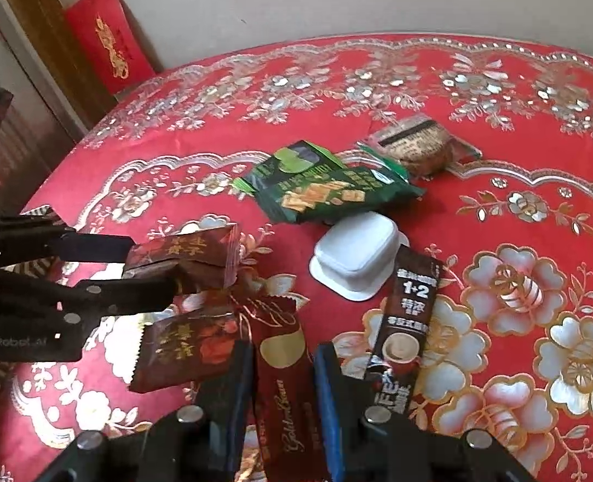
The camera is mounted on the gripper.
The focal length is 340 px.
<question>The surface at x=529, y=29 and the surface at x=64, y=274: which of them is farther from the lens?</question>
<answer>the surface at x=529, y=29</answer>
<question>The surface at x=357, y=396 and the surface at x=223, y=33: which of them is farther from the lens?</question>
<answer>the surface at x=223, y=33</answer>
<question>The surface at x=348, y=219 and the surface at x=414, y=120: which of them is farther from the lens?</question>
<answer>the surface at x=414, y=120</answer>
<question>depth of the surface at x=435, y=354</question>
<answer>14.3cm</answer>
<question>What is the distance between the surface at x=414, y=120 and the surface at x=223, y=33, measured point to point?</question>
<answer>44.3cm</answer>
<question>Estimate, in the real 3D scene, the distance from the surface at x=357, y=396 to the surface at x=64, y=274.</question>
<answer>28.6cm</answer>
